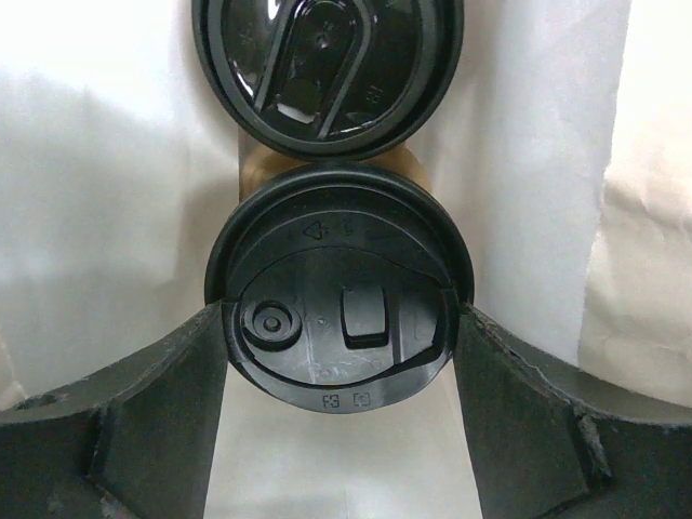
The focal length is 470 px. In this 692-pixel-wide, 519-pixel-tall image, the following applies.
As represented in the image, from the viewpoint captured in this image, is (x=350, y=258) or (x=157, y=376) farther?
(x=350, y=258)

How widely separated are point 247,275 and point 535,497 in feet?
0.304

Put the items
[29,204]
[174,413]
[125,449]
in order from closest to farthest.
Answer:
[125,449] < [174,413] < [29,204]

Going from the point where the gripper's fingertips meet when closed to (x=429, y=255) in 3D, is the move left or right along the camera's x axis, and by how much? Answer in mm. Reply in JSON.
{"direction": "right", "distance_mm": 26}

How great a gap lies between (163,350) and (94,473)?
0.037m

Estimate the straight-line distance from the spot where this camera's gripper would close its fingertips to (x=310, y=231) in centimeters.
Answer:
3.0

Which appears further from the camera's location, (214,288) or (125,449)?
(214,288)

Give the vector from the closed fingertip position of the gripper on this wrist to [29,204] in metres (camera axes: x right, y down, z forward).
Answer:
(-0.158, -0.045, 0.084)

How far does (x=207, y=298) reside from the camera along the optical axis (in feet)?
0.490

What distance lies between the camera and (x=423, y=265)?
0.455 ft

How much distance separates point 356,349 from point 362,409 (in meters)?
0.022

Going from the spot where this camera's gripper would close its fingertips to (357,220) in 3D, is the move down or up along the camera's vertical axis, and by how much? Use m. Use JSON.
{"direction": "up", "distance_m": 0.029}

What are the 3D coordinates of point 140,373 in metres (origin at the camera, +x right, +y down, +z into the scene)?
(-0.039, 0.022, 0.089)

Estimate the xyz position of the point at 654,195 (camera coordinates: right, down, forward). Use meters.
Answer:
(0.156, -0.032, 0.234)

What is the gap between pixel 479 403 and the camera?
0.386 feet

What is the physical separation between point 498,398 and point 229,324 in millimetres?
80

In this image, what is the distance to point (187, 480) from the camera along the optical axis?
10.6 centimetres

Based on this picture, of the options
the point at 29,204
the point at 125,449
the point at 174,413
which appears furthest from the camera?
the point at 29,204

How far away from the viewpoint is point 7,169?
0.223 meters

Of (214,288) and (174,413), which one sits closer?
(174,413)

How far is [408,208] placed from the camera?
143mm

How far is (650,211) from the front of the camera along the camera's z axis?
236 millimetres

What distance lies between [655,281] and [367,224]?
0.640 feet

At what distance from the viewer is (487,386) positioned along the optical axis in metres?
0.112

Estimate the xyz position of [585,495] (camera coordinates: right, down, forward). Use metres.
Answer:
(0.035, 0.034, 0.067)

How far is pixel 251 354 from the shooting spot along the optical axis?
14.5cm

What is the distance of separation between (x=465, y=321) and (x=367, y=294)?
3.0cm
